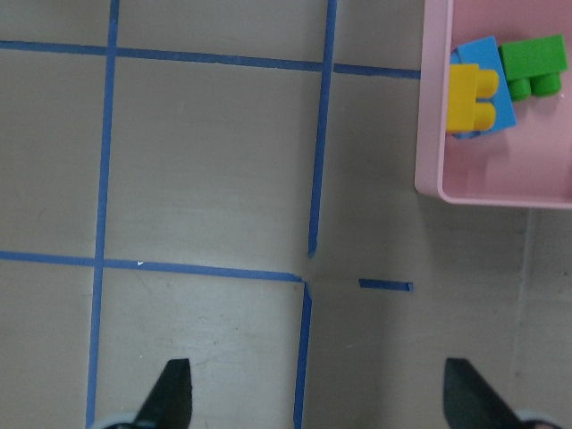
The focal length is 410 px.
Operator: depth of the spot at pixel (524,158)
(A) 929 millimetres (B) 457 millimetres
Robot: B
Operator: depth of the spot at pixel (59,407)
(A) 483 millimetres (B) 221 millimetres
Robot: A
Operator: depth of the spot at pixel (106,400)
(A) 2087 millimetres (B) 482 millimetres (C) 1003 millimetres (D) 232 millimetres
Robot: B
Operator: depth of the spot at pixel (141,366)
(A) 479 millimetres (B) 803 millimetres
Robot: A
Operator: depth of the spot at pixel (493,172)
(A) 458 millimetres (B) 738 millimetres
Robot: A
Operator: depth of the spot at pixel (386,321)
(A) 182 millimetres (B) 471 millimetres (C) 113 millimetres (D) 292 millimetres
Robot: B
